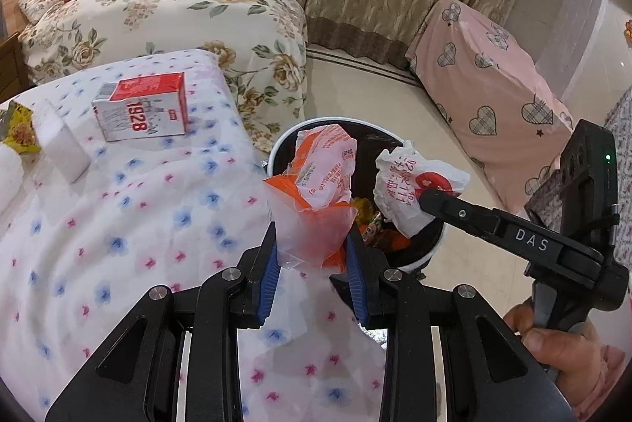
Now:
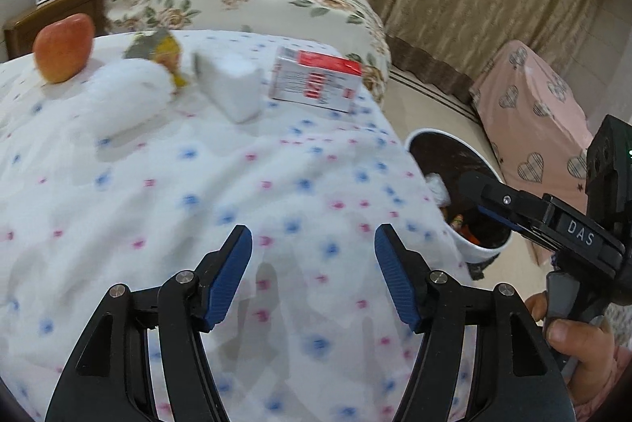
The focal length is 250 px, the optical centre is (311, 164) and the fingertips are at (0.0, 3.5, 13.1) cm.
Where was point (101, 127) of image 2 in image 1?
out of view
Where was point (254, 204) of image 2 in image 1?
[75, 273]
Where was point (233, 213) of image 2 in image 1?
[63, 284]
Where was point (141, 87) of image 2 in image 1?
out of view
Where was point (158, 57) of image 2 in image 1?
[14, 132]
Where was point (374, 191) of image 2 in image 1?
[196, 236]
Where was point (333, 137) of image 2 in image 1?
[150, 177]
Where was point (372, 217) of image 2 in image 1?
[187, 274]
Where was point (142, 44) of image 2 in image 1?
[4, 121]
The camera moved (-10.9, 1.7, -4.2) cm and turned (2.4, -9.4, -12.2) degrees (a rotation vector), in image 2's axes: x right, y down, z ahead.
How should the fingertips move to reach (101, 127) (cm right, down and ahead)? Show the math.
In image 1: out of view, so can't triangulate
Depth by eye ≈ 13.9 cm
Right of the camera ≈ -16.1 cm
Down from the camera ≈ -2.9 cm
Offset = (right, down, depth) − fingertips = (-16.1, -2.9, 13.9) − (0.0, 3.5, 13.1) = (-16.1, -6.4, 0.8) cm
Is that point where the fingertips would close? no
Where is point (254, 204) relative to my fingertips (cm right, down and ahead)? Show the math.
In image 1: (75, 273)
Lens distortion: too large to triangulate
Depth by eye ≈ 15.6 cm
Right of the camera = (x − centre x) × depth / focal length = (254 − 311) × 15.6 / 250 = -3.6 cm
Down from the camera = (y − centre y) × depth / focal length = (204 − 164) × 15.6 / 250 = 2.5 cm
Offset = (right, down, depth) − fingertips = (-3.6, 2.5, 15.6) − (0.0, 3.5, 13.1) = (-3.6, -1.0, 2.5) cm
Is that point where the fingertips would close? no
